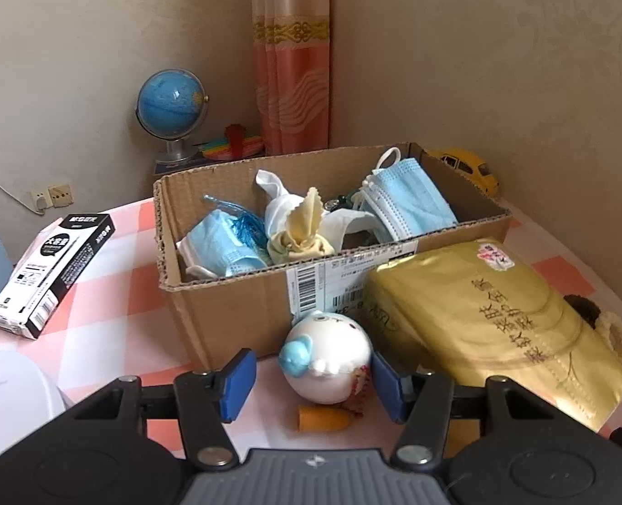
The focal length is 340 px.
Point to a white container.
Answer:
[4,407]

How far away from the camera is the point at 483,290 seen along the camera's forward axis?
153 mm

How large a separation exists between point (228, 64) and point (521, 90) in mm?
959

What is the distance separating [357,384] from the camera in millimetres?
138

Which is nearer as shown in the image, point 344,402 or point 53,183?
point 344,402

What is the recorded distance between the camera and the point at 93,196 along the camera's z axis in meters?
1.041

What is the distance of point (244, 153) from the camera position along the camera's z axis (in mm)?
948

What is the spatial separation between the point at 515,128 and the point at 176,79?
850mm

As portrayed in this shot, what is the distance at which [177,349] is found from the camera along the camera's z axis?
0.201 m

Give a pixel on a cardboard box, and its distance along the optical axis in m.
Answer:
(246, 298), 0.155 m

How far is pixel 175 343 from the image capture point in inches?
8.04

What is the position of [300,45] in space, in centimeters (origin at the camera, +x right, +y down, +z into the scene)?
(-2.6, -46.6, 66.3)

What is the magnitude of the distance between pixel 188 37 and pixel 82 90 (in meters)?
0.386

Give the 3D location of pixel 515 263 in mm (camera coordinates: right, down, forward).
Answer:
(118, 5, 172)

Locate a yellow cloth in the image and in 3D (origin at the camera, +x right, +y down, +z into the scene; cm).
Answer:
(303, 234), at (-0.4, -1.0, 19.2)

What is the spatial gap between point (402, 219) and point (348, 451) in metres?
0.173

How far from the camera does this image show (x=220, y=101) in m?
1.048

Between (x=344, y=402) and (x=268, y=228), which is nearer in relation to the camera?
(x=344, y=402)

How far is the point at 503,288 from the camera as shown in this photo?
0.154 metres

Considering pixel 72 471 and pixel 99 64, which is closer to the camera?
pixel 72 471

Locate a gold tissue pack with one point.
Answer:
(500,321)
